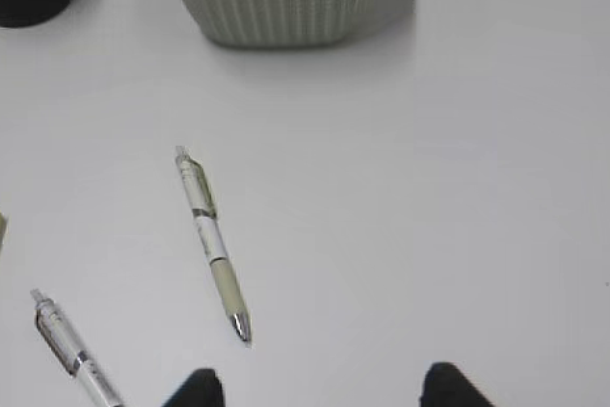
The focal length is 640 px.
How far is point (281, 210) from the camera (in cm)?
41.1
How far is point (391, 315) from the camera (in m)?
0.38
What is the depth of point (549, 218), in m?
0.41
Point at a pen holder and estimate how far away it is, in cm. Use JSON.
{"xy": [238, 19], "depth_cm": 43.9}
